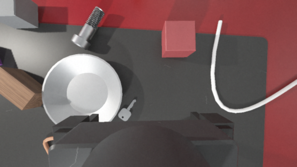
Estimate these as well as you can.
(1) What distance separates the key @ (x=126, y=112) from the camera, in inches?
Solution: 10 inches.
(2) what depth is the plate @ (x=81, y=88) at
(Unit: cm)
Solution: 25 centimeters.
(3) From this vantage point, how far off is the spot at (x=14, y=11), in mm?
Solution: 205 millimeters.
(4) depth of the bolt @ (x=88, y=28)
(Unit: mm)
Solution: 228 millimeters.
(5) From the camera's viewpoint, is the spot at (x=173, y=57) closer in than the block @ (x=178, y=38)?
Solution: No.
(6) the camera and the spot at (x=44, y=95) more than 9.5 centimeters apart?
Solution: Yes.
